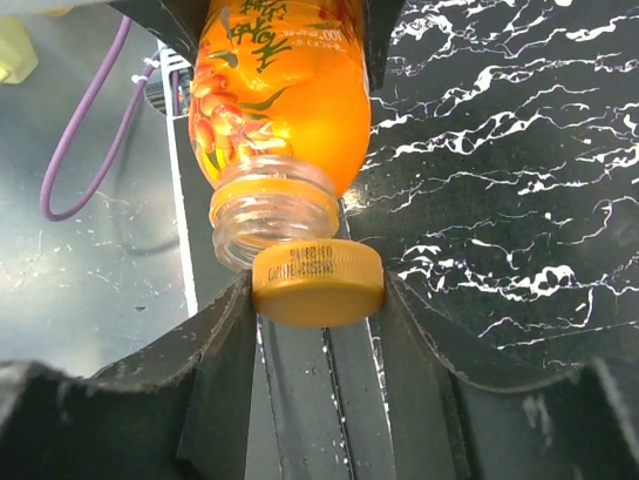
I'm curious how wide the orange cap at x=317, y=283 is.
(a) 52mm
(b) 36mm
(b) 36mm
Depth estimate for the orange cap at x=317, y=283, please.
(a) 60mm
(b) 235mm
(c) 462mm
(d) 119mm
(d) 119mm
